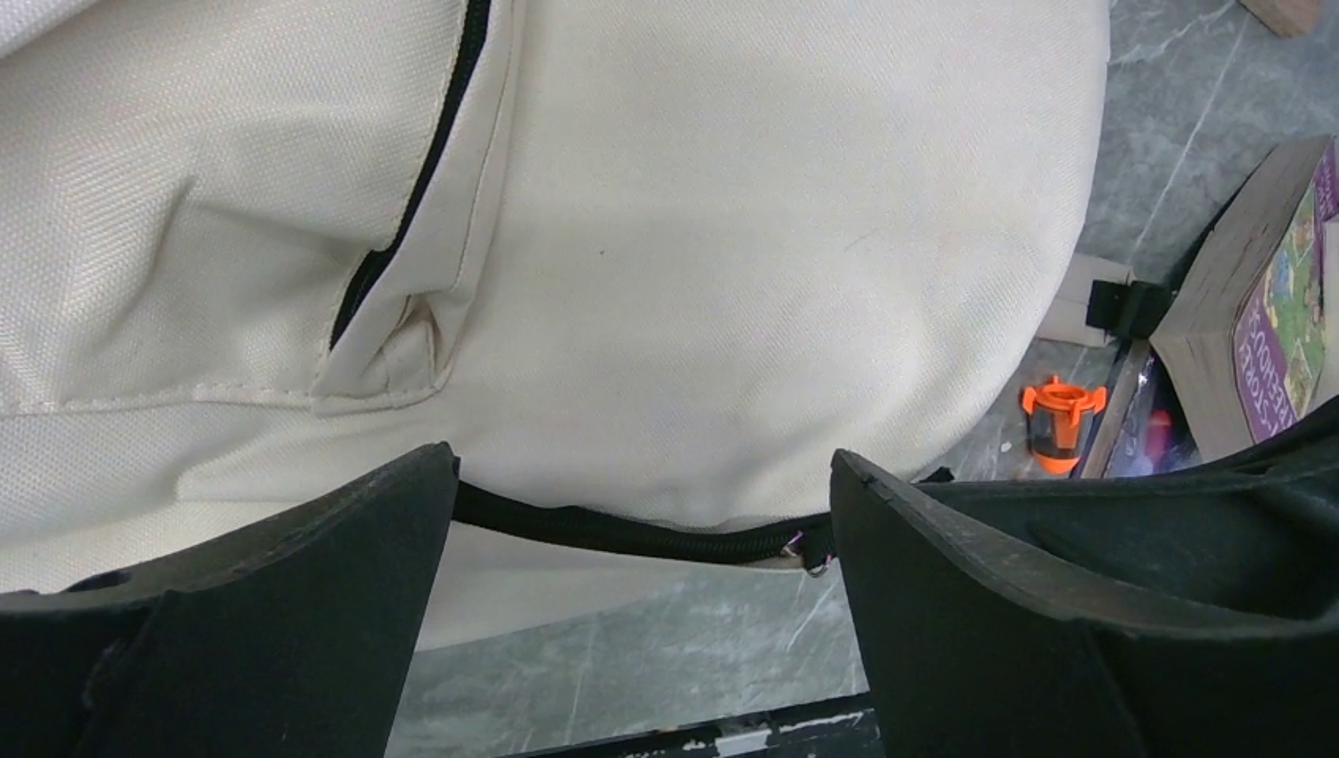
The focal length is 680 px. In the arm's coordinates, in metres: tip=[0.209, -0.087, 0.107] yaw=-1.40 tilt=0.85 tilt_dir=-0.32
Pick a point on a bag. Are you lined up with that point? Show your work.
Bag: at (760, 237)
Spot straight below the gripper: (577, 427)
Error right in the picture ≈ 0.045 m
Error up in the picture ≈ 0.051 m
Picture right, in the arm's axes = (cos(yaw), sin(yaw)) = (cos(-1.40), sin(-1.40)) = (0.170, -0.985)
Picture up, in the arm's axes = (-sin(yaw), cos(yaw)) = (0.985, 0.170)
Move = error right × picture right + error up × picture up = 0.045 × (0.170, -0.985) + 0.051 × (0.985, 0.170) = (0.058, -0.036) m
Target = tip + move = (0.209, -0.087) + (0.058, -0.036) = (0.267, -0.123) m
Distance to move = √(0.058² + (-0.036)²) = 0.068 m
Lined up (within 0.02 m)? 0.068 ≥ 0.02, so no
